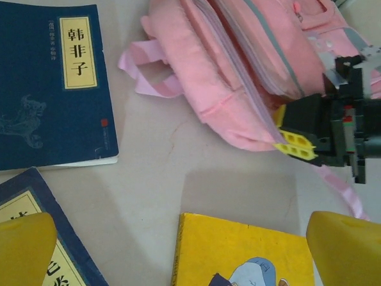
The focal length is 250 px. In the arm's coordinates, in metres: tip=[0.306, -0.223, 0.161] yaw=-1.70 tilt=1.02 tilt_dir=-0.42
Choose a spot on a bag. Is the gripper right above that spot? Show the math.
Bag: pixel (227, 62)
Where the gripper would land: (109, 251)
Offset right in the picture ≈ 0.086 m
Offset up in the picture ≈ 0.174 m
Picture right, in the arm's axes = (cos(yaw), sin(yaw)) = (cos(-1.70), sin(-1.70)) = (-0.129, -0.992)
Picture up, in the arm's axes = (-sin(yaw), cos(yaw)) = (0.992, -0.129)
Move = offset right * picture right + offset up * picture up = 0.086 * (-0.129, -0.992) + 0.174 * (0.992, -0.129) = (0.162, -0.108) m
New position = tip + move = (0.306, -0.223) + (0.162, -0.108) = (0.468, -0.331) m
Distance to move = sqrt(0.162^2 + (-0.108)^2) = 0.195 m
Lined up (within 0.02 m)? 0.195 >= 0.02, so no
